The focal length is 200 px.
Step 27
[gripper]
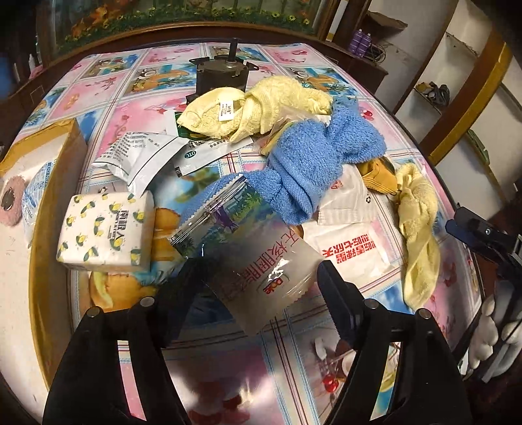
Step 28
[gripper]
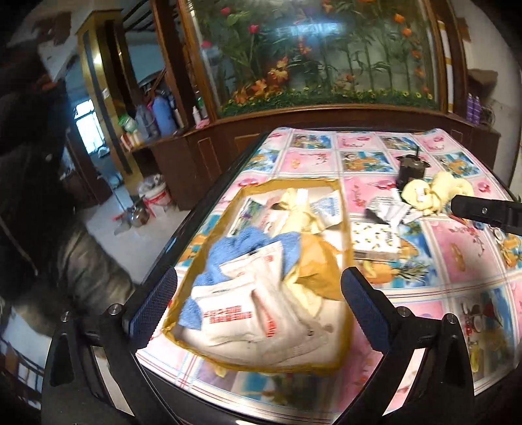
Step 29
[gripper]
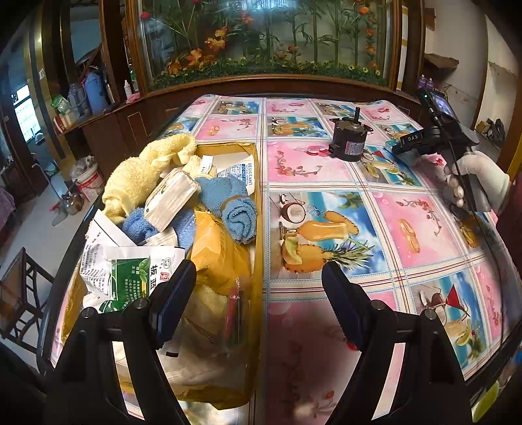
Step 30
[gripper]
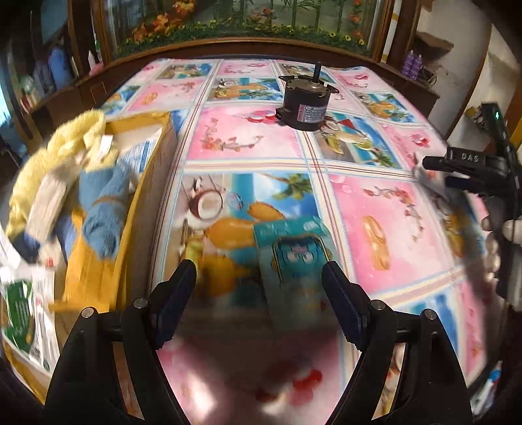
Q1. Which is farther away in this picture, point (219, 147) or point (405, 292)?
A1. point (219, 147)

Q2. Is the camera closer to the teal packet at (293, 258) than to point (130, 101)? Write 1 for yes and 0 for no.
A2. 1

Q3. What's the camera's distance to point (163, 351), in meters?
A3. 0.103

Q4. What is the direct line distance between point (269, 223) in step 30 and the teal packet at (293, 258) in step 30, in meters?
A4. 0.035

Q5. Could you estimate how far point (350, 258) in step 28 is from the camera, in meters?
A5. 0.195

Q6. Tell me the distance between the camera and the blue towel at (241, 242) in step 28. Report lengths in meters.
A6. 0.243

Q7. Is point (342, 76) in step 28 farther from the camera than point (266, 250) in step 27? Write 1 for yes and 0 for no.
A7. 1

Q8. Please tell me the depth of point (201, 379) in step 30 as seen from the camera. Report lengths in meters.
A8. 0.095

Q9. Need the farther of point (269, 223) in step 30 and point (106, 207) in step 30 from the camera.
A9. point (269, 223) in step 30

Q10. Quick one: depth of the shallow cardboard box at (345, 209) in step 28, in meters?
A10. 0.259

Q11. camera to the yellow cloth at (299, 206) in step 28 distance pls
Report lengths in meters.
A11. 0.281

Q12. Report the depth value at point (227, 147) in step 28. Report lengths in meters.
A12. 1.522

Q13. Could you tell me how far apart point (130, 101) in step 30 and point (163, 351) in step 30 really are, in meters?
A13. 0.410

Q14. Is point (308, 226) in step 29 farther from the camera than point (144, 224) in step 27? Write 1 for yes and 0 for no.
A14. 1

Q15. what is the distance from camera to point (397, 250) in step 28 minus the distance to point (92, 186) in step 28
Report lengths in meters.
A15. -2.380

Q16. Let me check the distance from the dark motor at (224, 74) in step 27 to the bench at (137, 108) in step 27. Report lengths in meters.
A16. 0.125

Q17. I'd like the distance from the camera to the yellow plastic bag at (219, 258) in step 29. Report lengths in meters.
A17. 0.143

